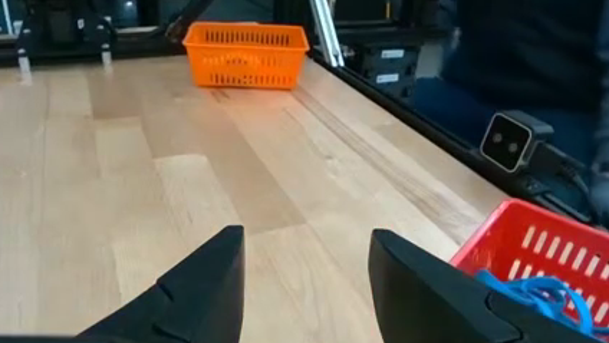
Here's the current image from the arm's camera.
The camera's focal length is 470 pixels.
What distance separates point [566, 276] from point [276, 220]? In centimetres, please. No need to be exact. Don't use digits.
Twenty-one centimetres.
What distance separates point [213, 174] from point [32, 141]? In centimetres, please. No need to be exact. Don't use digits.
Twenty centimetres.
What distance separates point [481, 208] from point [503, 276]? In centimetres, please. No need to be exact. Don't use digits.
Twelve centimetres.
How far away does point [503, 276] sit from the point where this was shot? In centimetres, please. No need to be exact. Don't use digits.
Thirty-two centimetres.
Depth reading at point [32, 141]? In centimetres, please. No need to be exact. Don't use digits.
Forty-six centimetres.
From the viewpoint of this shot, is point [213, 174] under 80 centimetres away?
Yes.
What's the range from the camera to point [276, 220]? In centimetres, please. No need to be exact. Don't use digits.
Thirty-nine centimetres.
